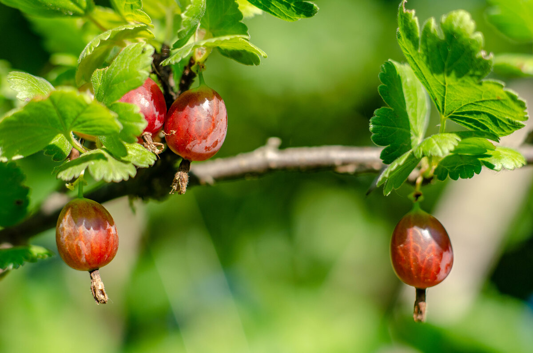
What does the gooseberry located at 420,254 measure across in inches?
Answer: 0.6 in
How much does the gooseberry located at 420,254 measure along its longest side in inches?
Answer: 1.2 in
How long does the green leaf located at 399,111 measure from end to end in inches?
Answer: 0.9 in
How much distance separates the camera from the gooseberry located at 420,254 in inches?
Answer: 5.1 in
